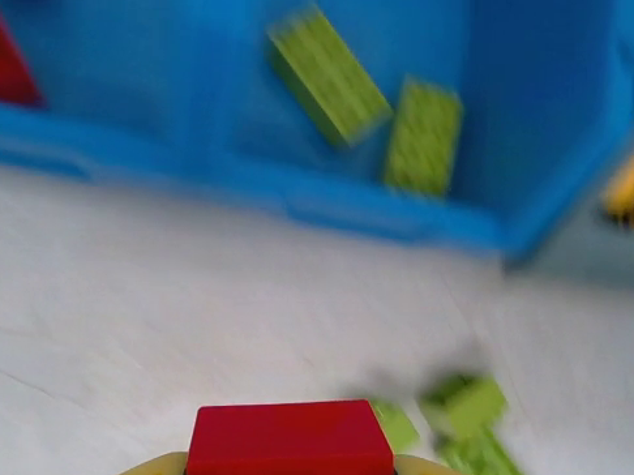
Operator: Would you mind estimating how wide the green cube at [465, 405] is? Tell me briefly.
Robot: Roughly 1.5 inches.
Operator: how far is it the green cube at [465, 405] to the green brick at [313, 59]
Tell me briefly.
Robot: Best guess: 7.4 inches.
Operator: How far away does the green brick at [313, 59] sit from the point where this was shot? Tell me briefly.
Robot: 10.0 inches from the camera.
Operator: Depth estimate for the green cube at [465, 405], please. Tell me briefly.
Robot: 9.8 inches, roughly.
